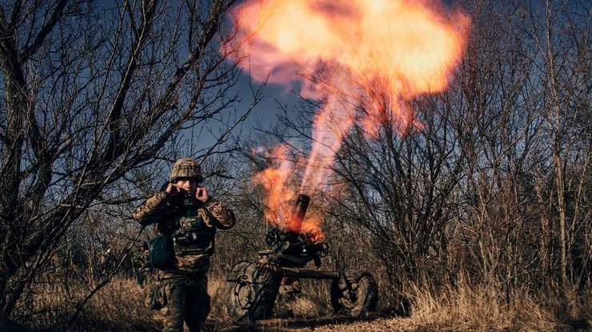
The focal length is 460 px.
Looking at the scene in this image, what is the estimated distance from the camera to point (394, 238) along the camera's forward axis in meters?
9.54

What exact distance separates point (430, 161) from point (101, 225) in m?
6.37

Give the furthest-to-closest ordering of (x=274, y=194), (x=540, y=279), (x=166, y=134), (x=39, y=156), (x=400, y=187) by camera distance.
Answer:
(x=274, y=194) → (x=400, y=187) → (x=540, y=279) → (x=166, y=134) → (x=39, y=156)

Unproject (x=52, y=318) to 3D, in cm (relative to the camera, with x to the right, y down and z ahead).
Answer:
(-320, 200, 604)

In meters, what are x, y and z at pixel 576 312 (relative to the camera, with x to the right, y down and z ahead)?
(3.98, 2.08, 6.52)

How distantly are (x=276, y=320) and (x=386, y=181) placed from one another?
3.68 meters

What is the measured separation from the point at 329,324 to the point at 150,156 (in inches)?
155

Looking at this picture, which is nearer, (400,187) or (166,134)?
(166,134)

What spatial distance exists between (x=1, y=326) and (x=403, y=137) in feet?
24.1

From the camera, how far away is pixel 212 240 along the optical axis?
5.64 meters

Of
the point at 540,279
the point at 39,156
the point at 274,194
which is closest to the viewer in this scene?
the point at 39,156

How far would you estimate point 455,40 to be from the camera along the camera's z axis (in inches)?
338

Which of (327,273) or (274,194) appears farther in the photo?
(274,194)

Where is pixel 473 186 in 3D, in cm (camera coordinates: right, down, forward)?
(289, 33, 749)

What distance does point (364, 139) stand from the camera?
378 inches

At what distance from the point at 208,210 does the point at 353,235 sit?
686 cm

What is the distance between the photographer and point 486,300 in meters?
6.95

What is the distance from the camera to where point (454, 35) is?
8.69 m

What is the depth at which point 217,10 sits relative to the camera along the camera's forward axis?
690 cm

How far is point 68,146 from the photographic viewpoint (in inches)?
212

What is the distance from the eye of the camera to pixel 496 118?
8.07 m

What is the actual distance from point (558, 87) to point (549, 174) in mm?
1560

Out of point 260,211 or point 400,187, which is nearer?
point 400,187
